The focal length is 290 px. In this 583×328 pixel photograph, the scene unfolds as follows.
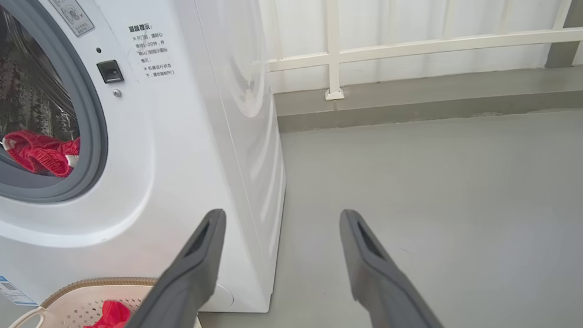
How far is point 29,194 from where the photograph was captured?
0.407m

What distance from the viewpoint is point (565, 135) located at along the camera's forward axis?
879 millimetres

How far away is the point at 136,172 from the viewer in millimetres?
366

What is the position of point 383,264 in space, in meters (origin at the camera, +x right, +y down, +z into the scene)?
(0.025, 0.027, 0.079)

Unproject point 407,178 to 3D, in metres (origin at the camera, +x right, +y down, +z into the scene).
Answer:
(0.321, 0.042, 0.827)

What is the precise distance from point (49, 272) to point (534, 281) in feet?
2.931

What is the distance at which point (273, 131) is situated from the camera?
68.1 cm

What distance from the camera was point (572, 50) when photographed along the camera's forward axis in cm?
111.1

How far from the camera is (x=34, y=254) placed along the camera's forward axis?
0.458m

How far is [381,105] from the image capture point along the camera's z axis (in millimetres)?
1078

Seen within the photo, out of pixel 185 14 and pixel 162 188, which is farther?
pixel 162 188

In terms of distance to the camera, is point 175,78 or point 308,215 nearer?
point 175,78

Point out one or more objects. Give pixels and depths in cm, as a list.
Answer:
- white railing (427,46): 106.6 cm

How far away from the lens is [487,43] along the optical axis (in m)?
1.059

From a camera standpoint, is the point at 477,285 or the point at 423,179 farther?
the point at 423,179

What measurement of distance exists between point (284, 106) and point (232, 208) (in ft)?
2.753

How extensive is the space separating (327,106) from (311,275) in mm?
682

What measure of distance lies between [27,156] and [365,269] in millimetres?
565
